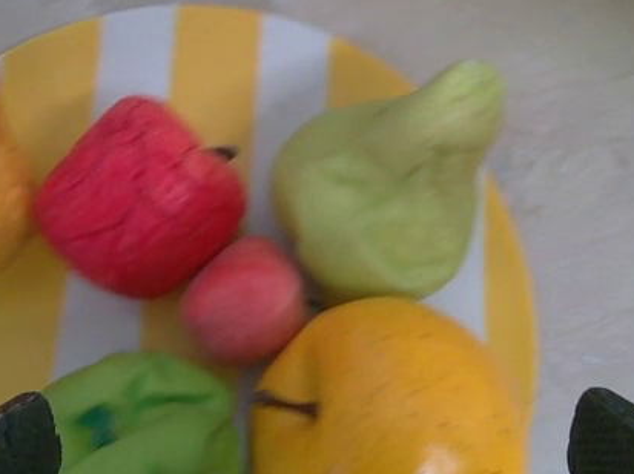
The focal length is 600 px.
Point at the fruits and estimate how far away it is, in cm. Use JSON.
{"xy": [140, 195], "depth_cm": 17.1}
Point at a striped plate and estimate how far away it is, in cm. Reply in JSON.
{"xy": [212, 51], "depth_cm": 24.5}
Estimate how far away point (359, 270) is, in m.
0.183
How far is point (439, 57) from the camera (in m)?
0.264
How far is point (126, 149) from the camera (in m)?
0.175
